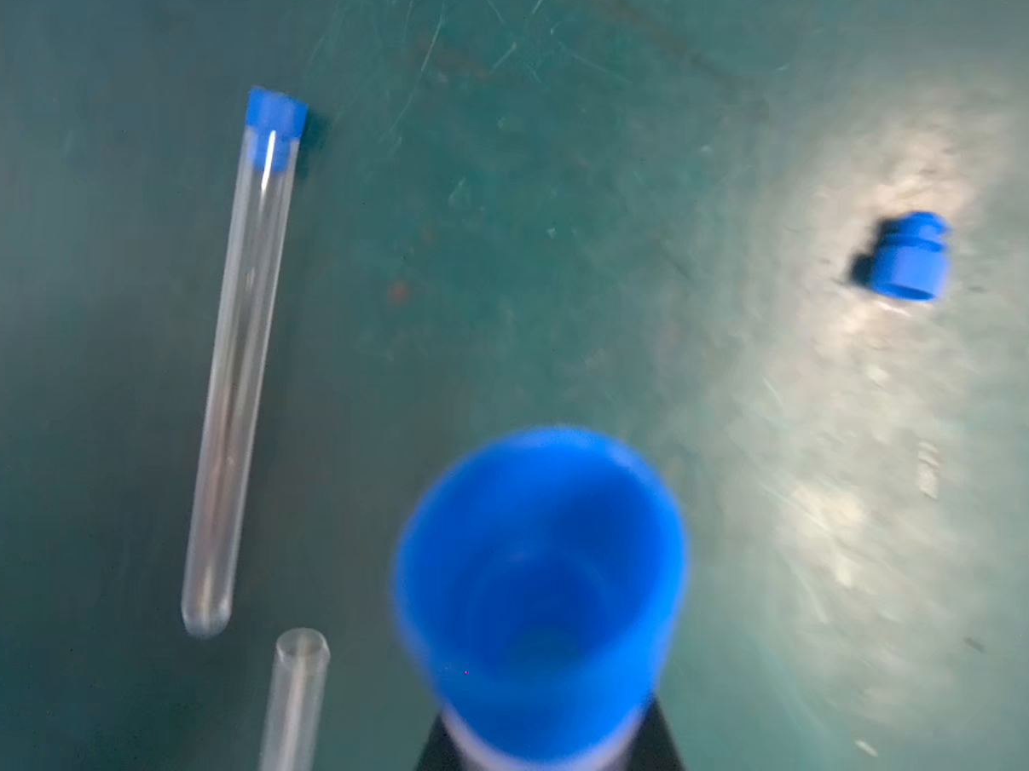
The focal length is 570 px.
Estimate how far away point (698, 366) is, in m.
0.17
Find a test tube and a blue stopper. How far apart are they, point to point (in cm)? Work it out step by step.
Test tube: pixel (274, 119), depth ≈ 16.7 cm
Blue stopper: pixel (911, 254), depth ≈ 14.9 cm
Difference in the image plane ≈ 17.8 cm
Depth difference = 16.7 − 14.9 = 1.8 cm
Distance = √(difference in the image plane² + depth difference²) = √(17.8² + 1.8²) = 17.9 cm
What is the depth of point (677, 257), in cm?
16.3
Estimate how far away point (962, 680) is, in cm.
16.3
